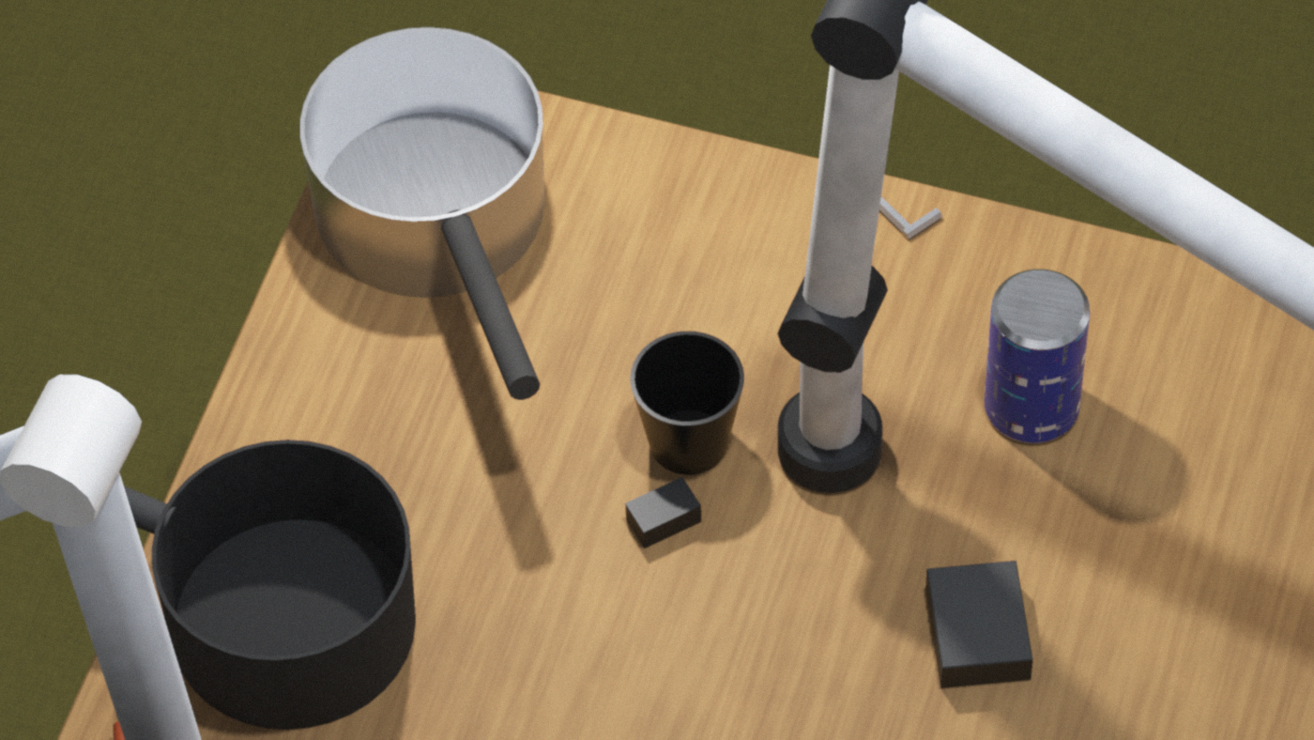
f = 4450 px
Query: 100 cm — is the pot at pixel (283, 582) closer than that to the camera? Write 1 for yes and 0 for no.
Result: 0
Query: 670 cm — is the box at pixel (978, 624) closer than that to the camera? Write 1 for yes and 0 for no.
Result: 1
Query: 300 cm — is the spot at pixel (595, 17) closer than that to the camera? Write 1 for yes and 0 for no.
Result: 0
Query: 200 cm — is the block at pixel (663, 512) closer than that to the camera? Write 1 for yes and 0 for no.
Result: 0
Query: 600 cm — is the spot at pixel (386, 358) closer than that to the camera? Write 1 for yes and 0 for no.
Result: 1
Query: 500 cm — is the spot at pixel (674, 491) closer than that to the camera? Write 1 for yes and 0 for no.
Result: 1
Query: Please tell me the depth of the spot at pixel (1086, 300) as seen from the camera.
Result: 298 cm
